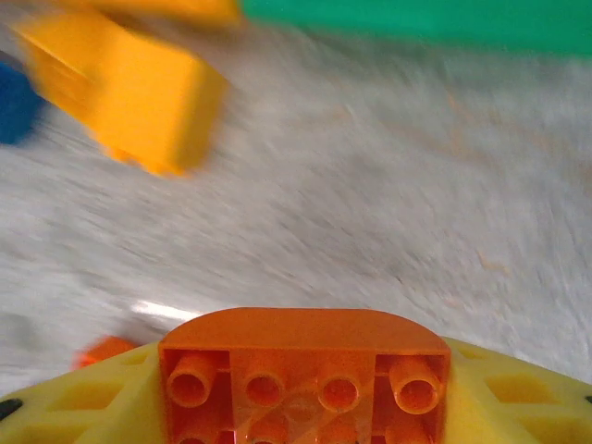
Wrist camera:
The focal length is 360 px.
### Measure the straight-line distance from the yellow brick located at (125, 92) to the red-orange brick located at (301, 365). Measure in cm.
10.6 cm

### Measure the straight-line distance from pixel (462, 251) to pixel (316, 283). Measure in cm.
6.0 cm

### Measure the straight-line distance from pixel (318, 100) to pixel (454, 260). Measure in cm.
8.5 cm

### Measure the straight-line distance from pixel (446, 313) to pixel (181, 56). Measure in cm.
13.9 cm

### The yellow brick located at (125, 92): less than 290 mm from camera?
yes

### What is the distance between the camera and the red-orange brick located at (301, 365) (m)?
0.073 m

